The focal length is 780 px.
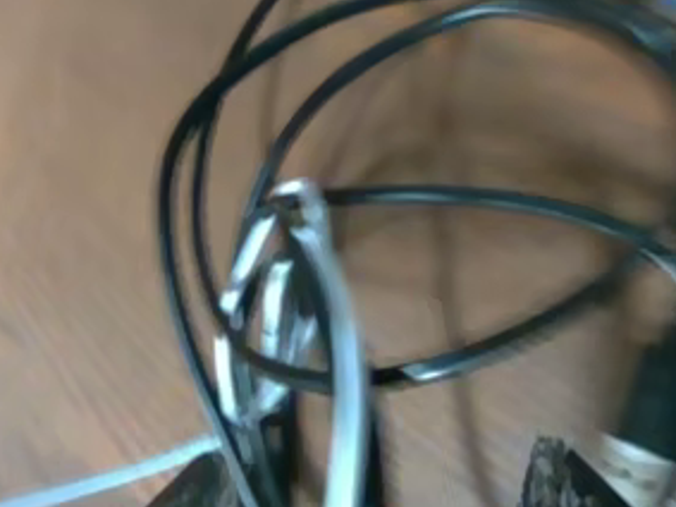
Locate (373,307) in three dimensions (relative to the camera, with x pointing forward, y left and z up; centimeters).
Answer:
(21.7, -1.0, -1.5)

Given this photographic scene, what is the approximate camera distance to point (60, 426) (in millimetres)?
325

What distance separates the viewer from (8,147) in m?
0.365

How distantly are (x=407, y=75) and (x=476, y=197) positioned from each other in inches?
1.68

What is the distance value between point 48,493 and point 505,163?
0.808 feet

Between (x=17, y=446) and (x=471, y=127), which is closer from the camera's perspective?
(x=471, y=127)

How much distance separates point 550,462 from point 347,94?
15.9 centimetres

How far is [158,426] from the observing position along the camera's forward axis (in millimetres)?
280

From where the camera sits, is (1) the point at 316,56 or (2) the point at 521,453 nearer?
(2) the point at 521,453

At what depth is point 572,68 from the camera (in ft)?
0.589

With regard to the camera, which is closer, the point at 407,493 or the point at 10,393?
the point at 407,493

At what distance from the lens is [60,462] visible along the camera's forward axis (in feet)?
1.063

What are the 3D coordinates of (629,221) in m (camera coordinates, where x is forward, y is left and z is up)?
(0.169, -0.064, 0.007)

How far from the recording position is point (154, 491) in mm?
281

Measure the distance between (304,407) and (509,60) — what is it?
4.61 inches

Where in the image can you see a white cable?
[347, 376]

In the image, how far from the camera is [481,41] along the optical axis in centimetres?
19.6

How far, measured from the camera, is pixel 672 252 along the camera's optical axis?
0.533ft
